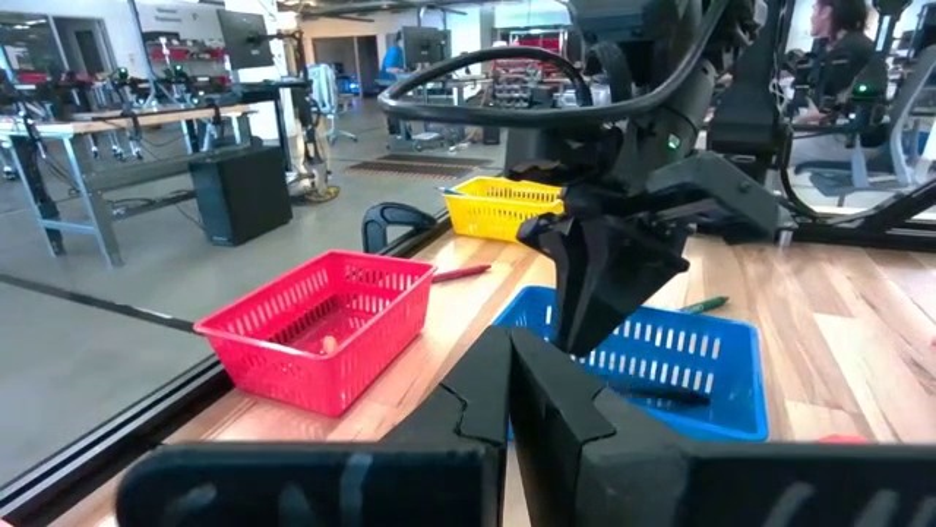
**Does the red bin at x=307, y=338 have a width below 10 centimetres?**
No.

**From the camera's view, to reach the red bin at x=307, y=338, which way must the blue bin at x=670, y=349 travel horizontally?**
Left.

